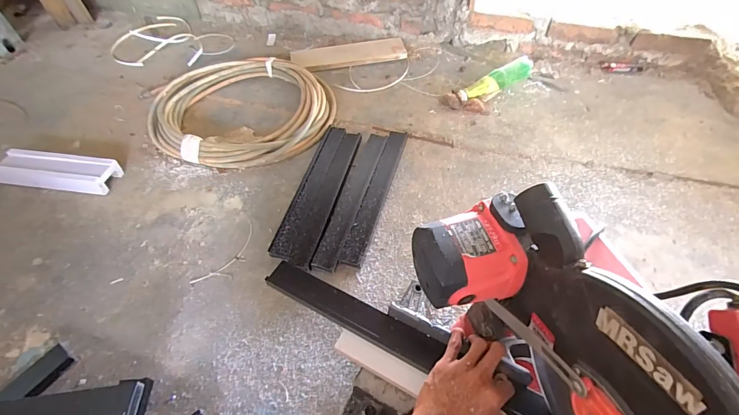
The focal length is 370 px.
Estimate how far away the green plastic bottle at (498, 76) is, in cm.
101.5
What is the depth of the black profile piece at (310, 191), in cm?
82.5
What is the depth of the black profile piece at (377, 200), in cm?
82.2
